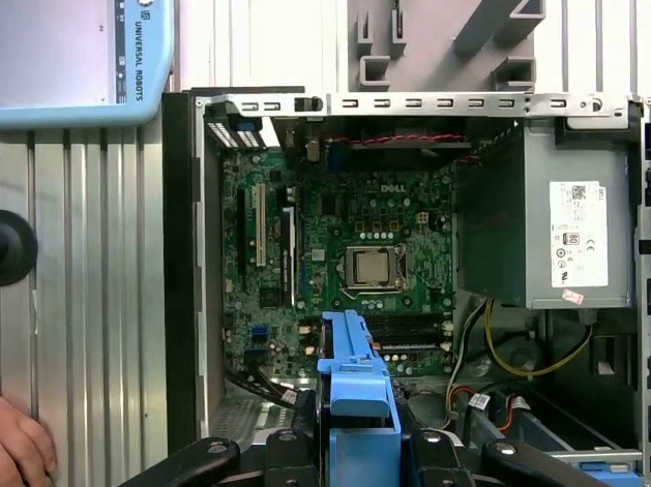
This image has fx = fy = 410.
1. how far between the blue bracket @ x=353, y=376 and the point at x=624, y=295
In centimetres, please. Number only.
26.3
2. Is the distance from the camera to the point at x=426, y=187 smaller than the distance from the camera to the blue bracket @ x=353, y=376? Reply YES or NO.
NO
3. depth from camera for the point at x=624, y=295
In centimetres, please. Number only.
29.9
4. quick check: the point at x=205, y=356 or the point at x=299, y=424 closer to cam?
point at x=299, y=424
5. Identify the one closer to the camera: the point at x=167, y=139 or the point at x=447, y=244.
point at x=167, y=139
